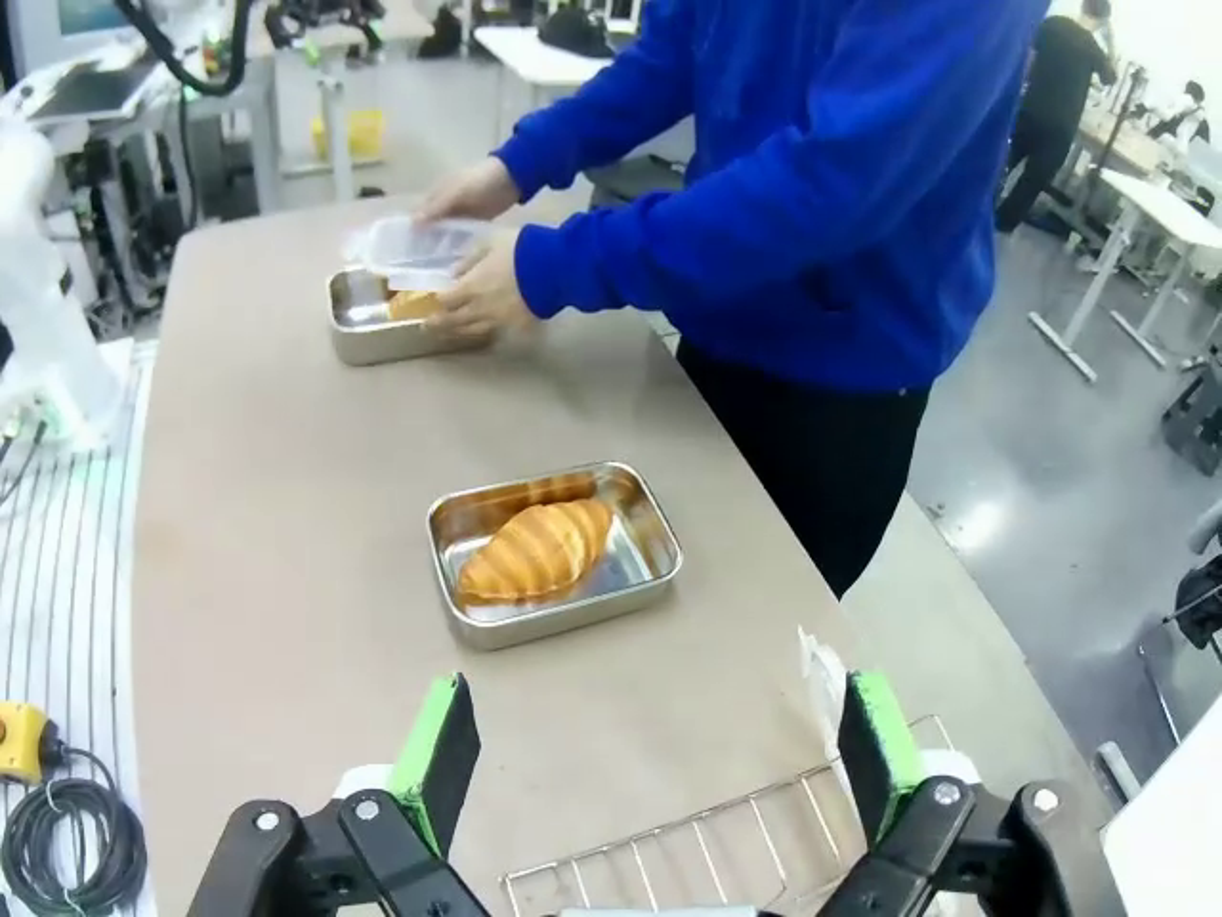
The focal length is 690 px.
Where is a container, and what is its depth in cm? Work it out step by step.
Position in the image: (642, 558)
Edges: (537, 479), (574, 627)
Size in pixels = sqrt((574 - 537)**2 + (627 - 479)**2) = 153 px
True size ~ 12.6 cm
Depth = focal length * true size / size in pixels = 690 * 12.6 / 153 = 56.8 cm
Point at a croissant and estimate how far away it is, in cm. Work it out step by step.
Position in the image: (548, 545)
Edges: (470, 561), (604, 543)
Size in pixels = sqrt((604 - 470)**2 + (561 - 543)**2) = 135 px
True size ~ 11.2 cm
Depth = focal length * true size / size in pixels = 690 * 11.2 / 135 = 57.2 cm
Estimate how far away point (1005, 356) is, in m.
2.625
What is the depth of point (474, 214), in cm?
78.5
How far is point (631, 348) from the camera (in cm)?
79.0
